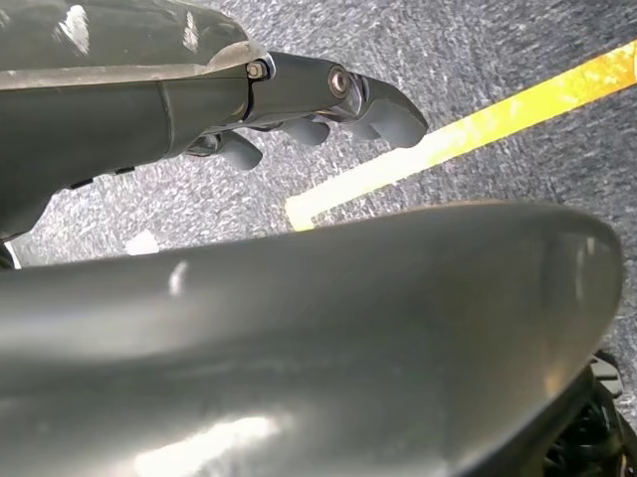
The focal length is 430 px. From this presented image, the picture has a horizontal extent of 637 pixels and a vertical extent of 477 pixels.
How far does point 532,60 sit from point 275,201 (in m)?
0.48

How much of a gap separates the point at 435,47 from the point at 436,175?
187mm

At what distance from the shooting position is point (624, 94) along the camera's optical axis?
20.88 inches

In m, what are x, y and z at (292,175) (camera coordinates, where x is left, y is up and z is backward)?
(0.050, 0.119, -0.805)

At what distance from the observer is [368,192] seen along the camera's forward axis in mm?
734

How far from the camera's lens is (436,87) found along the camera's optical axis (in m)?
0.64

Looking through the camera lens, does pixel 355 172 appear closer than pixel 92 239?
Yes

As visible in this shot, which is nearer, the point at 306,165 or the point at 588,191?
the point at 588,191

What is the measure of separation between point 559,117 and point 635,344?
1.060ft

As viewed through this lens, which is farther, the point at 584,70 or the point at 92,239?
the point at 92,239

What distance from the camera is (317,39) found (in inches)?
28.09

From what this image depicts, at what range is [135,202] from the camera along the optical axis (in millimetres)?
1064

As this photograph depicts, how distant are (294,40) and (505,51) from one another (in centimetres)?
34.4

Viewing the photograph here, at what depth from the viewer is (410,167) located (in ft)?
2.25

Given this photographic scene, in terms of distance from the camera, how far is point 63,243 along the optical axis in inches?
51.08

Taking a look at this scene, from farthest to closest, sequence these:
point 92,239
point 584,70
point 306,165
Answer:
point 92,239 → point 306,165 → point 584,70

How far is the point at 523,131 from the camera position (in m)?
0.59

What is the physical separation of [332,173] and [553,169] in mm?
341

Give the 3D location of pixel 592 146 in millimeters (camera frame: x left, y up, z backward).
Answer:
(-353, 119, -559)

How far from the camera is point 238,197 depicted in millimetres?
886

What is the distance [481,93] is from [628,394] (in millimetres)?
469

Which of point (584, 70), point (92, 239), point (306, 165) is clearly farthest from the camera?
point (92, 239)

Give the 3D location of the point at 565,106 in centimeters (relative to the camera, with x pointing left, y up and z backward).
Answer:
(-32.2, 17.2, -56.3)
